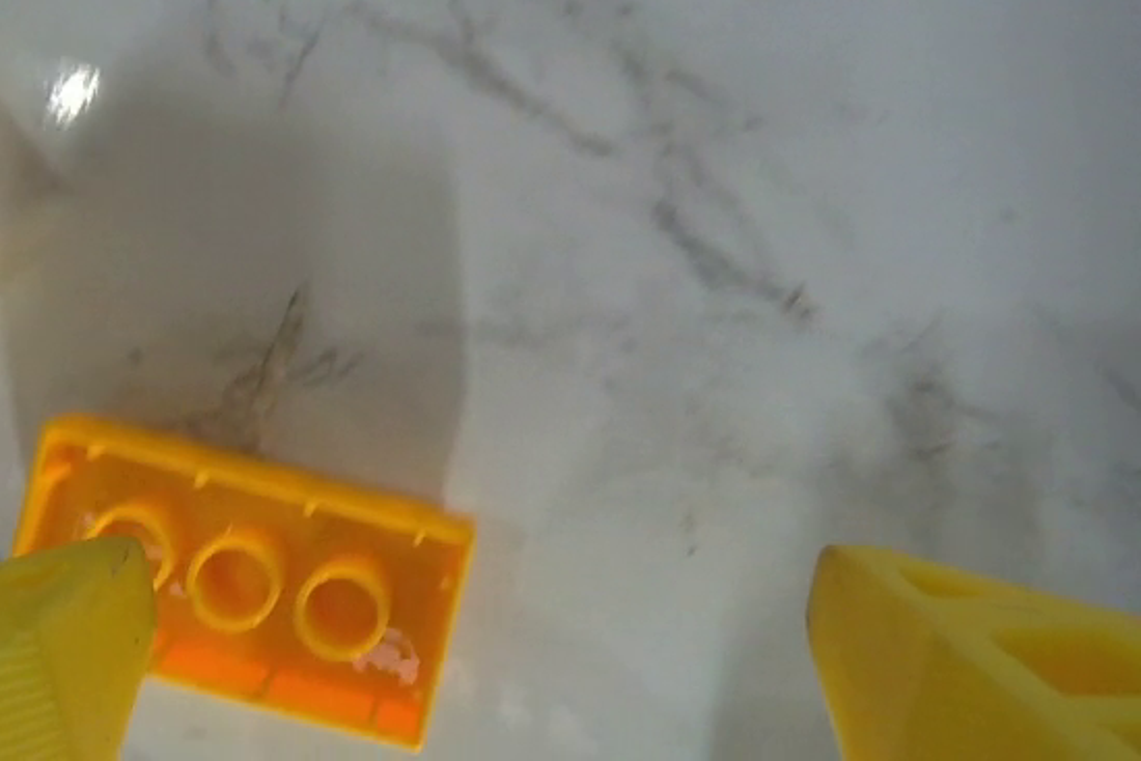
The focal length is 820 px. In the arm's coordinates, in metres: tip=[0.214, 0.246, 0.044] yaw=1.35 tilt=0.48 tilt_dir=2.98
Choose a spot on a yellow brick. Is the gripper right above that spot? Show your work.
Yellow brick: pixel (262, 583)
Spot straight below the gripper: (489, 512)
Error right in the picture ≈ -0.032 m
Error up in the picture ≈ -0.008 m
Picture right, in the arm's axes = (cos(yaw), sin(yaw)) = (cos(1.35), sin(1.35)) = (0.219, 0.976)
Picture up, in the arm's axes = (-sin(yaw), cos(yaw)) = (-0.976, 0.219)
Move = error right * picture right + error up * picture up = -0.032 * (0.219, 0.976) + (-0.008) * (-0.976, 0.219) = (0.001, -0.033) m
Target = tip + move = (0.214, 0.246) + (0.001, -0.033) = (0.215, 0.213) m
Distance to move = sqrt(0.001^2 + (-0.033)^2) = 0.033 m
Lined up (within 0.02 m)? 0.033 >= 0.02, so no
